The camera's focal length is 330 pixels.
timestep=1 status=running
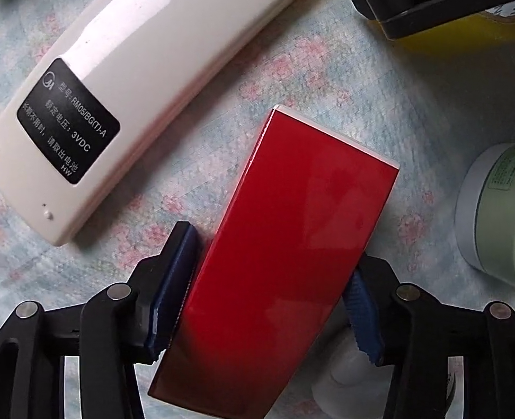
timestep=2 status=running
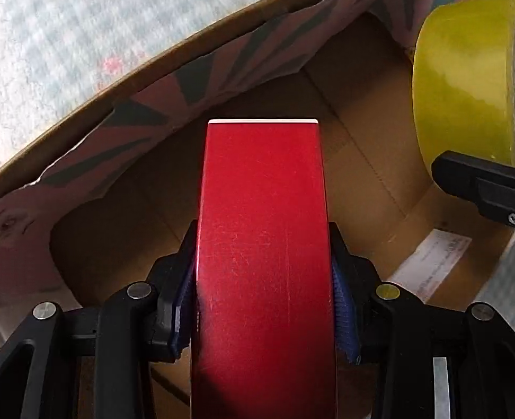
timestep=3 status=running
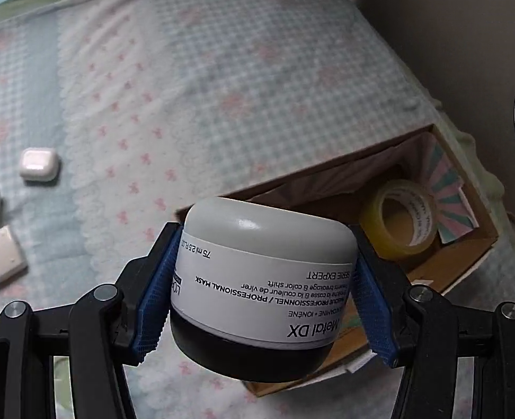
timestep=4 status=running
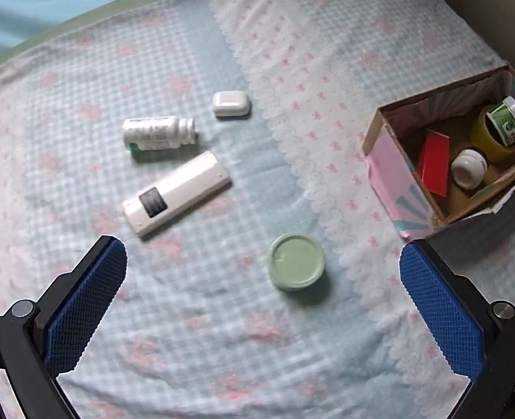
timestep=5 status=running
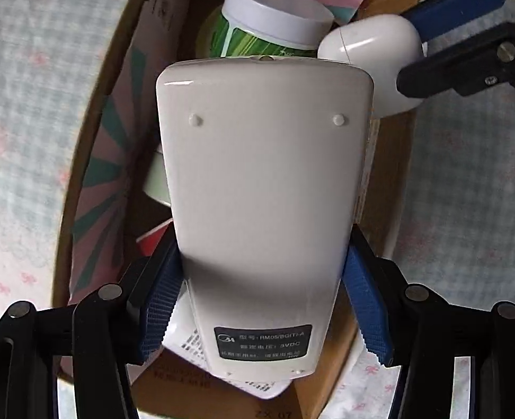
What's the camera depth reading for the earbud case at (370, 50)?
The distance between the camera and the earbud case at (370, 50) comes out to 98 mm.
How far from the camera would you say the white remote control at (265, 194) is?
Judging by eye, the white remote control at (265, 194) is 89 mm from the camera.
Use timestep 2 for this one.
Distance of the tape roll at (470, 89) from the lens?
The depth of the tape roll at (470, 89) is 89 mm.
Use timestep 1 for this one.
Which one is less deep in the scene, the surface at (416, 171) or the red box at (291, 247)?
Comparing the surface at (416, 171) with the red box at (291, 247), the nearer to the camera is the red box at (291, 247).
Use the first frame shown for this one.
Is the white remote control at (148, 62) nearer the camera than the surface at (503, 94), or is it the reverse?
Between the surface at (503, 94) and the white remote control at (148, 62), the nearer to the camera turns out to be the white remote control at (148, 62).
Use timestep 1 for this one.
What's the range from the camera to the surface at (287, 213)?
Measured from the camera, the surface at (287, 213) is 86 mm away.
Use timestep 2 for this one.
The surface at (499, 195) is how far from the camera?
The range from the camera to the surface at (499, 195) is 86 mm.
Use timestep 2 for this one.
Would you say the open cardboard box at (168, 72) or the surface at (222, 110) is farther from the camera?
Of the open cardboard box at (168, 72) and the surface at (222, 110), the camera is farther from the surface at (222, 110).
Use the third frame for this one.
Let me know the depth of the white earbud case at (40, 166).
The depth of the white earbud case at (40, 166) is 338 mm.
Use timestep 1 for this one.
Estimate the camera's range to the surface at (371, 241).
Looking through the camera, the surface at (371, 241) is about 115 mm away.
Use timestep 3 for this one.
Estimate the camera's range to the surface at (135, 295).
The distance from the camera to the surface at (135, 295) is 78 mm.
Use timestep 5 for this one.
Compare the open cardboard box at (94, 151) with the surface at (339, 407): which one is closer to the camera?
In the depth comparison of the open cardboard box at (94, 151) and the surface at (339, 407), the closer one is the open cardboard box at (94, 151).
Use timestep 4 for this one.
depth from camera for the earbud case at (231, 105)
From where the picture was taken, the earbud case at (231, 105) is about 482 mm away.
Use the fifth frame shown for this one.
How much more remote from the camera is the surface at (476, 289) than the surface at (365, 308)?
The front-to-back separation from the surface at (365, 308) back to the surface at (476, 289) is 190 mm.
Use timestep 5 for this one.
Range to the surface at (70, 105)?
The depth of the surface at (70, 105) is 233 mm.
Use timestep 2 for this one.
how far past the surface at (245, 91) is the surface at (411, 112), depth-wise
The offset in depth of the surface at (411, 112) relative to the surface at (245, 91) is 33 mm.
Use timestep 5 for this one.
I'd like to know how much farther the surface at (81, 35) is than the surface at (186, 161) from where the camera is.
Behind the surface at (186, 161), at a greater camera distance, sits the surface at (81, 35), by 142 mm.
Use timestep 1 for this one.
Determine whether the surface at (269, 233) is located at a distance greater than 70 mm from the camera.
Yes.
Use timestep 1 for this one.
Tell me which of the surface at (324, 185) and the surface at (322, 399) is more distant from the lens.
Seen from the camera, of the surface at (324, 185) and the surface at (322, 399) the further one is the surface at (322, 399).
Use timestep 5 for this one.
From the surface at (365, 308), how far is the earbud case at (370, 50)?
Straight-line distance, the surface at (365, 308) to the earbud case at (370, 50): 85 mm.
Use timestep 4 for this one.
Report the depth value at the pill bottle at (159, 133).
From the lens, the pill bottle at (159, 133) is about 441 mm away.
